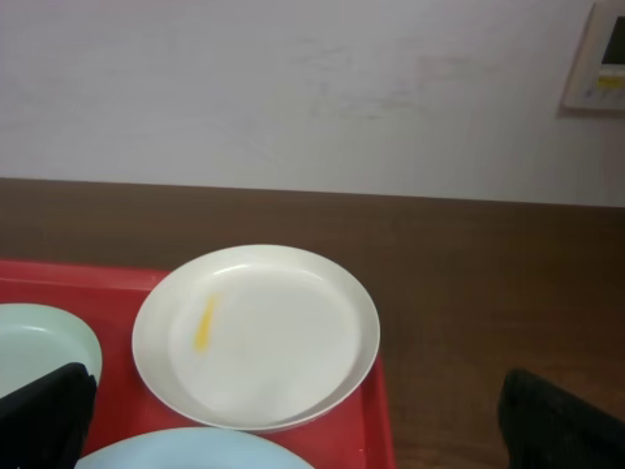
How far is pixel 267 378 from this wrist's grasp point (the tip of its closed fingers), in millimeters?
226

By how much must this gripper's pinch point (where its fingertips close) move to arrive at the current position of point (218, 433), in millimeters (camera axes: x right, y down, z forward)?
(-51, 82, 150)

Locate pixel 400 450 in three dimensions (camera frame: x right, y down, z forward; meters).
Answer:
(0.056, 0.139, 0.274)

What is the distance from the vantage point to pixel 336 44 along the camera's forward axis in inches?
21.04

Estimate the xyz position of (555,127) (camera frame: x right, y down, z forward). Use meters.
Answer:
(0.329, -0.146, 0.585)

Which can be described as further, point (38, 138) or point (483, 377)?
point (38, 138)

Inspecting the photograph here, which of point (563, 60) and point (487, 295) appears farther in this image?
point (563, 60)

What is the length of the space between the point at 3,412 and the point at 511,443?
0.098m

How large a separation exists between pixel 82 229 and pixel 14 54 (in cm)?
26.7

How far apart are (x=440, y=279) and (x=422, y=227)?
0.376 ft

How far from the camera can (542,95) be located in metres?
0.565

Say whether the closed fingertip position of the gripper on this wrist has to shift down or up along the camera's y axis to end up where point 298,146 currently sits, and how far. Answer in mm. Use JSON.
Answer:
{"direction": "up", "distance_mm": 159}

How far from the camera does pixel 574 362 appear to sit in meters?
0.354

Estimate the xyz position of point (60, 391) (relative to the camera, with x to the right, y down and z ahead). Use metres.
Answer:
(-0.050, 0.031, 0.080)

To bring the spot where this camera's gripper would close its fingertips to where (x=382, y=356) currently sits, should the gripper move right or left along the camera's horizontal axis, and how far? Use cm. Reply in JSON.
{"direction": "right", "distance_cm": 6.1}

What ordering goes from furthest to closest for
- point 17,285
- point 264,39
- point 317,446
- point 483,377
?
point 264,39, point 17,285, point 483,377, point 317,446

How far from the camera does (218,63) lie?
1.786ft

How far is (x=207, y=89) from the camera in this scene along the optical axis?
0.560m

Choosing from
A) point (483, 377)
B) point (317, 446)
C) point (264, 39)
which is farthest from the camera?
point (264, 39)

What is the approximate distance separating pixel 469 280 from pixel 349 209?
194 millimetres

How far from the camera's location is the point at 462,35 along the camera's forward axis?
529 mm

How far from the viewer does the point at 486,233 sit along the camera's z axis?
0.544 meters

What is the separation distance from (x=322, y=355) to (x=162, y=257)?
22.1 cm

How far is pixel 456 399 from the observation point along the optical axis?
31.3 centimetres

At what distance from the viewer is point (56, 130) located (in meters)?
0.587

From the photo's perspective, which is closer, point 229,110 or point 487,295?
point 487,295

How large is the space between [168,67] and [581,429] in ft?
1.925
